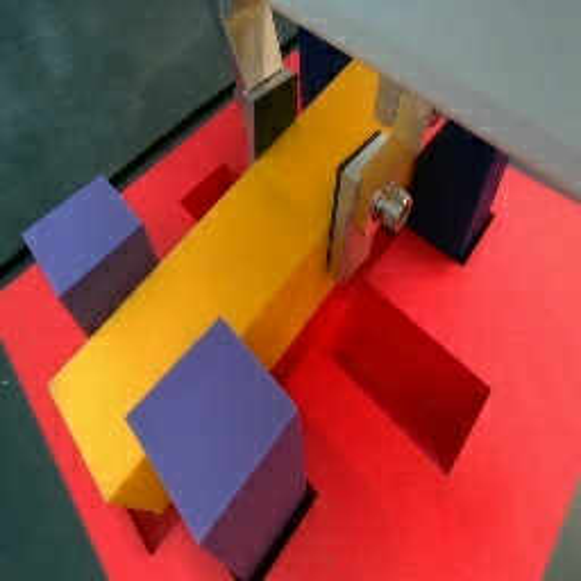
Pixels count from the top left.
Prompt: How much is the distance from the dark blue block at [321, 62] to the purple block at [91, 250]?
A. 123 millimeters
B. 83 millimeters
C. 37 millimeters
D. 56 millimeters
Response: A

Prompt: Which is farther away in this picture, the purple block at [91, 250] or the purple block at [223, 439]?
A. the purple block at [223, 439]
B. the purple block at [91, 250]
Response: B

